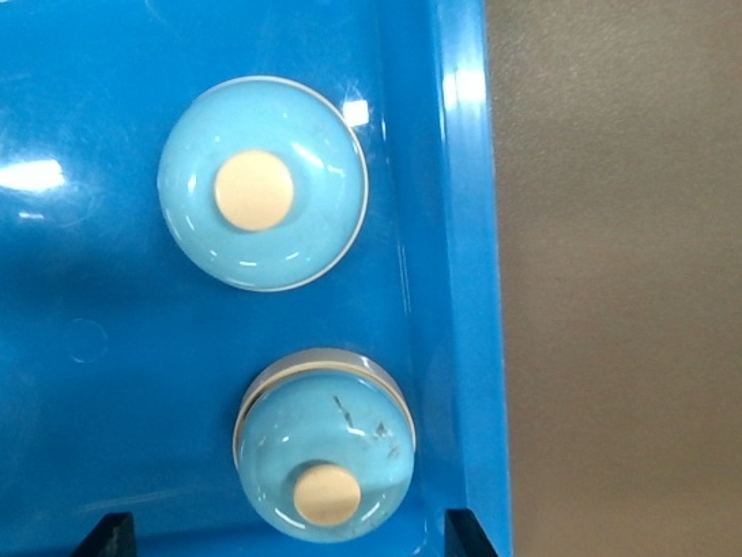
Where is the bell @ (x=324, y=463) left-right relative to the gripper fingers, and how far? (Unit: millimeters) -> Right 11 millimeters.
